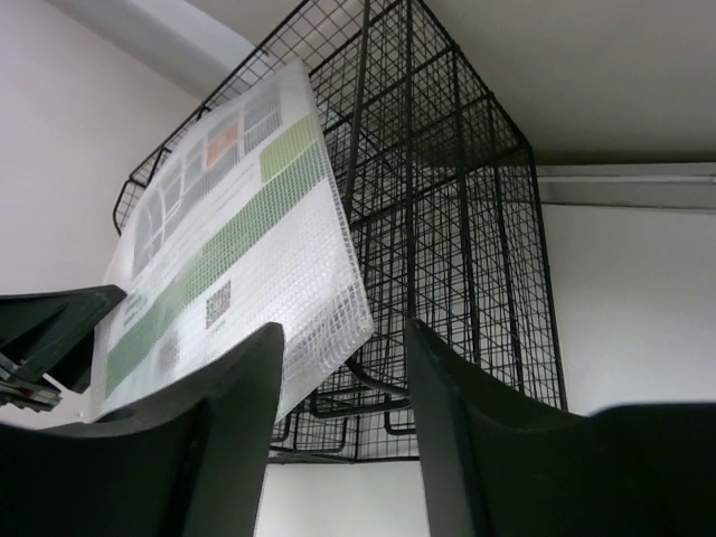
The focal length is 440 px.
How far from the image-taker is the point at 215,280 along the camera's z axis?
22.9cm

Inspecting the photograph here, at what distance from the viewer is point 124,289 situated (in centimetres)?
32.3

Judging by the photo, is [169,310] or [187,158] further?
[187,158]

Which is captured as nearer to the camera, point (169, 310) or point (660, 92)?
point (169, 310)

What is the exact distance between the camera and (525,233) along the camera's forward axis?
410 mm

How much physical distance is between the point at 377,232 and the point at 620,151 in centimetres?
27.6

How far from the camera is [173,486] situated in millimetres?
62

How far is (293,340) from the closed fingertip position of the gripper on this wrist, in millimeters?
27

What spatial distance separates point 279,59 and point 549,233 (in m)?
0.289

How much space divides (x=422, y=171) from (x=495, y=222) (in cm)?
13.2

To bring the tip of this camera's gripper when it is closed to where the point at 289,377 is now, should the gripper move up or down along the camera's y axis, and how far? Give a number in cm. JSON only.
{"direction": "down", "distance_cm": 1.9}

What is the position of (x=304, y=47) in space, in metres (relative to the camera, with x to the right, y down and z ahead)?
(-0.048, -0.196, 0.384)

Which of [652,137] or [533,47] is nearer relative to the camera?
[533,47]

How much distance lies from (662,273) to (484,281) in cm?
14.3

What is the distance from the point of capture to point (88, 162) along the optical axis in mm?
559

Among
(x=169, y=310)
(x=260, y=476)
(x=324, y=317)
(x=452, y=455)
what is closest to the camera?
(x=452, y=455)

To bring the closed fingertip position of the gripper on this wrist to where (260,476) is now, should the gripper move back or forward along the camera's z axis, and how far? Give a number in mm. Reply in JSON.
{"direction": "back", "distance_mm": 38}

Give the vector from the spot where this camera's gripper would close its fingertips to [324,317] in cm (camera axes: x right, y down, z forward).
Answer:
(-0.7, -0.3, 1.0)

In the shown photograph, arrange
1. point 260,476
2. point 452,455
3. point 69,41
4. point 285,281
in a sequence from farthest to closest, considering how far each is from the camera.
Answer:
point 69,41 > point 285,281 > point 260,476 > point 452,455

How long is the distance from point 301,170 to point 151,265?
152 millimetres

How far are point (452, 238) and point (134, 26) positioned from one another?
19.59 inches

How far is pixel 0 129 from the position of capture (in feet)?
1.650

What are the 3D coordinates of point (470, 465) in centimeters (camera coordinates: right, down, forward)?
(1.6, 2.8, 6.3)

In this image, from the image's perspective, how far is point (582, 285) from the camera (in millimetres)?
360

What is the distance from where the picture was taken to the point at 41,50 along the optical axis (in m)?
0.517

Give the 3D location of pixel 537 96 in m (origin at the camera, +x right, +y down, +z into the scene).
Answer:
(0.146, -0.144, 0.361)

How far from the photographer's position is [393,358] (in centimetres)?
45.4
